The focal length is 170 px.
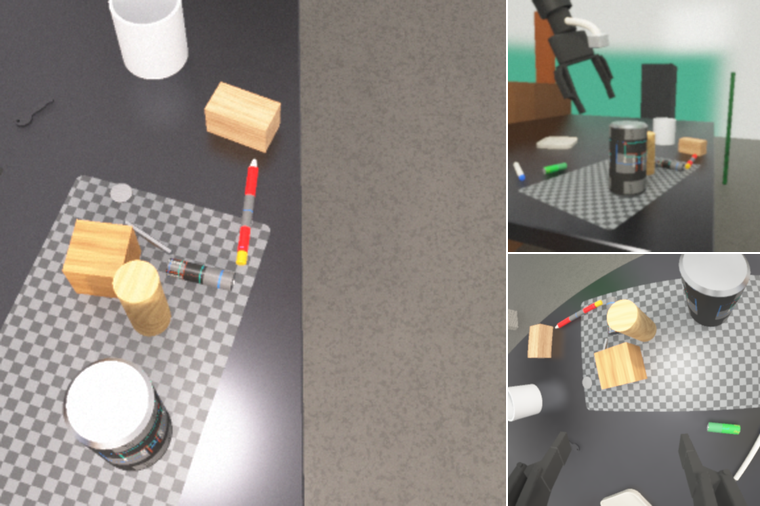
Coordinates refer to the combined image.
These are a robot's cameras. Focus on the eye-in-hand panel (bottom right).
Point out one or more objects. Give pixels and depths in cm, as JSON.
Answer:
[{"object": "battery", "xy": [723, 428], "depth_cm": 21.6}, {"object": "cylinder", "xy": [630, 321], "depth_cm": 17.8}, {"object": "coin", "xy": [587, 383], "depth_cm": 30.8}, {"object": "pen", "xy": [751, 453], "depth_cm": 20.5}, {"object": "can", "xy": [713, 285], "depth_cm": 11.3}, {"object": "block", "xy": [620, 365], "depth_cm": 22.4}]

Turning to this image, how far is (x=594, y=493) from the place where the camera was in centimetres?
33.7

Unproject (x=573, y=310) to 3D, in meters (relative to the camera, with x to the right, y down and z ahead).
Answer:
(-0.127, -0.143, 0.314)

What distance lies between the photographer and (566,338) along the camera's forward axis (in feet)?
1.063

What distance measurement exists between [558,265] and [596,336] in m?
1.502

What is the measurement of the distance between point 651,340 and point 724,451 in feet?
0.708

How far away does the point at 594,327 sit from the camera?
297 millimetres

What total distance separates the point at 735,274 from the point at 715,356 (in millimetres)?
139

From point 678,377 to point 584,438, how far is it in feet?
0.732

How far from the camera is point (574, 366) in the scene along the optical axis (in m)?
0.321

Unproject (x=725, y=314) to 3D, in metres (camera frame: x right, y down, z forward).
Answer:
(0.104, -0.077, 0.165)

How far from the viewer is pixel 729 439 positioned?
22.5 centimetres

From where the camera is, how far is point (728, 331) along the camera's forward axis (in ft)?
0.707

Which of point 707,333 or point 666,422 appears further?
point 666,422

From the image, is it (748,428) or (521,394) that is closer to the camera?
(748,428)

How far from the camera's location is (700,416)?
24.1cm

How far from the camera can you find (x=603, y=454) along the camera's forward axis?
31.3cm
